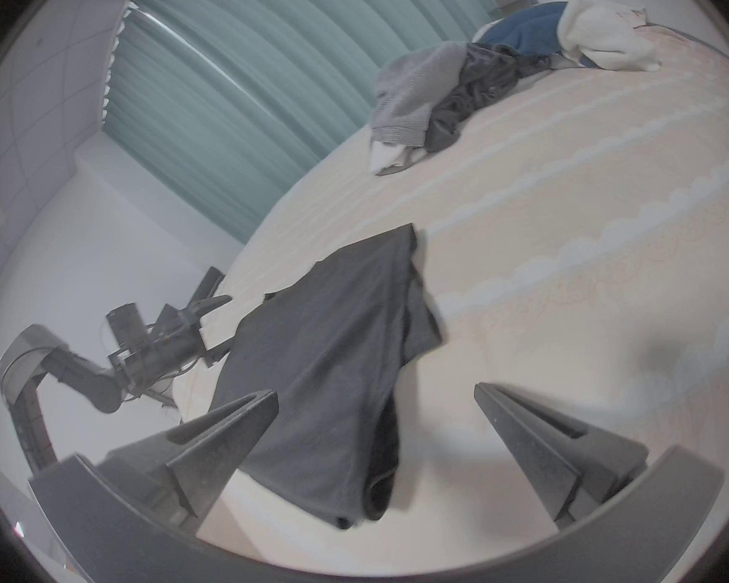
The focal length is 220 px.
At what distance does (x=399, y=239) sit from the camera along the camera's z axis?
0.537 ft

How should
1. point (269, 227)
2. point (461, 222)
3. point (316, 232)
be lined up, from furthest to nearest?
point (269, 227), point (316, 232), point (461, 222)

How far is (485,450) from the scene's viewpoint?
0.073 m

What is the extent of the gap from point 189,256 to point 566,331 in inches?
121.87

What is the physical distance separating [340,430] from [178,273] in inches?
118.66

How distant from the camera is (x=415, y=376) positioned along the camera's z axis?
11.7 centimetres

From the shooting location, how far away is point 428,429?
0.312 ft

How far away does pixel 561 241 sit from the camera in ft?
0.303

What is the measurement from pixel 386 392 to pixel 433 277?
0.082m

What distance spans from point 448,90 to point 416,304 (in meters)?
0.311

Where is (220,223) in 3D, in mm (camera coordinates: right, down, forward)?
(-1744, -806, 2252)

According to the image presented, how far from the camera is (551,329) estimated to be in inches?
3.13

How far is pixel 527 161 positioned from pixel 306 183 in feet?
3.291

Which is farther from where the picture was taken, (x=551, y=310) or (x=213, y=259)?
(x=213, y=259)

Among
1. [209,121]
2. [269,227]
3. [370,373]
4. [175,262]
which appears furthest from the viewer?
[175,262]

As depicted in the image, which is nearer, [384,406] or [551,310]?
[551,310]

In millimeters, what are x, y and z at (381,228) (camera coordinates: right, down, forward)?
(18, -70, 232)

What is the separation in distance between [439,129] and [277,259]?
1.337 feet

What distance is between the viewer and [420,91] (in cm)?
20.2

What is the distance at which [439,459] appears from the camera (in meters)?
0.083

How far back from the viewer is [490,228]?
0.435 feet

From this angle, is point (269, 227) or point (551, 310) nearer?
point (551, 310)

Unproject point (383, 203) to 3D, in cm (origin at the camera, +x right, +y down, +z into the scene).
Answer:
(2.4, -11.2, 26.3)
